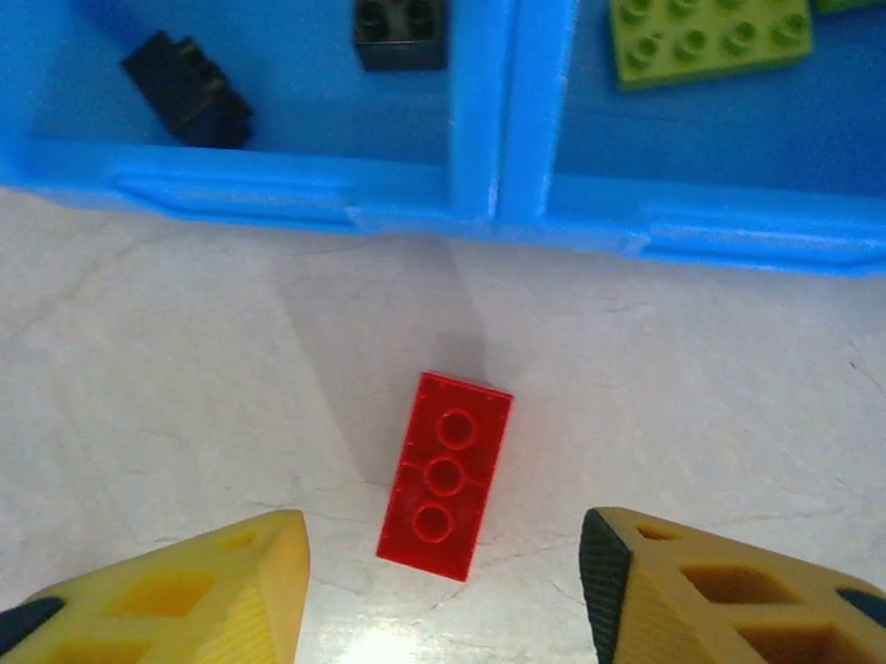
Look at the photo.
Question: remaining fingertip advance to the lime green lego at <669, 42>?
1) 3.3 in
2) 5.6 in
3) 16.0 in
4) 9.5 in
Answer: 2)

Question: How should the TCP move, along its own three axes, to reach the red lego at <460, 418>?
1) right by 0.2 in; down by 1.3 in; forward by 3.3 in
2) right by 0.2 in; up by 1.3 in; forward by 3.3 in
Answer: 1)

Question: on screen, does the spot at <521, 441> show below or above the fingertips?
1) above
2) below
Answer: 1)

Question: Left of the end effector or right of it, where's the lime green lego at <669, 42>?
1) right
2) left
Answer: 1)

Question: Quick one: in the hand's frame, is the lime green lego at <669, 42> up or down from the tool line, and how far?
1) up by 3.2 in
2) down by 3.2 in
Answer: 1)

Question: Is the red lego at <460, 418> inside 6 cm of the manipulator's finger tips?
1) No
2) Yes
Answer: 1)

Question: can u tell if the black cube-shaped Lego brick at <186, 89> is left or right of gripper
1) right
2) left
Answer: 2)

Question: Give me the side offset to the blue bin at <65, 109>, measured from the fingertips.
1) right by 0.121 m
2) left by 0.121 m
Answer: 2)

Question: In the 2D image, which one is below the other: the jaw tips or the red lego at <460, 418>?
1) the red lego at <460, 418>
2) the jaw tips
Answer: 2)

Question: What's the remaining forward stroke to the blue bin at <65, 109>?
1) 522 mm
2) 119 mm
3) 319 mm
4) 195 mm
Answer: 2)

